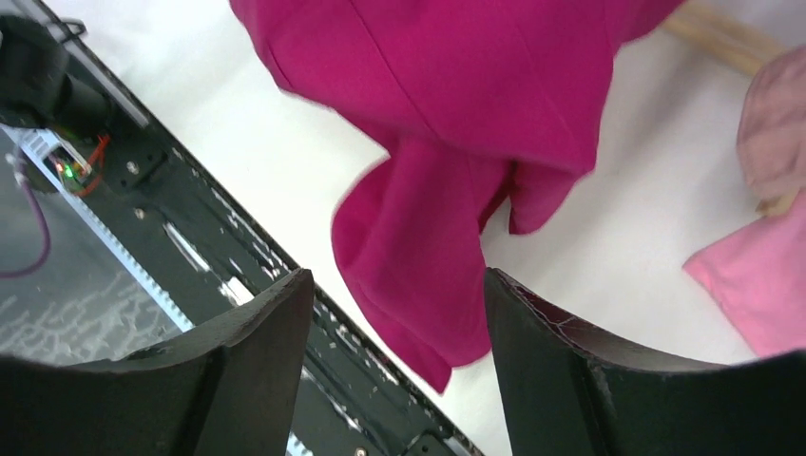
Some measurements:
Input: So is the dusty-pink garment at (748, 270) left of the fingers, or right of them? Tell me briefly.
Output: In this image, the dusty-pink garment at (748, 270) sits on the gripper's right.
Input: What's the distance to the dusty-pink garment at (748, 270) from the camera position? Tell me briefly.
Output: The distance between the lens and the dusty-pink garment at (748, 270) is 413mm.
